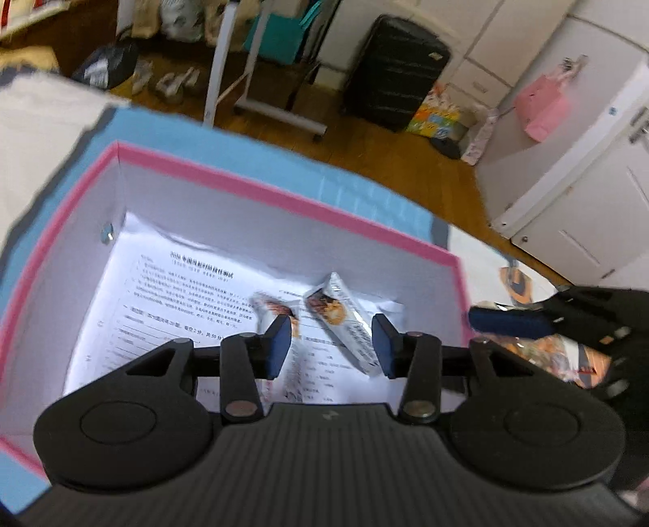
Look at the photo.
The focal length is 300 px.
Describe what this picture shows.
A black gripper is held over a pink-edged box containing a printed paper and small wrapped packets, with a wooden floor, a suitcase and a white door in the background.
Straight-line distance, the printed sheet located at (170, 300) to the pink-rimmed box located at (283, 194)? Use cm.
About 12.3cm
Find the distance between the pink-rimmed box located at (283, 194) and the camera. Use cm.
About 19.0cm
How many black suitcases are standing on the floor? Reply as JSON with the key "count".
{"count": 1}
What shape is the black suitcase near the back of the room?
It is roughly rectangular, with rounded corners.
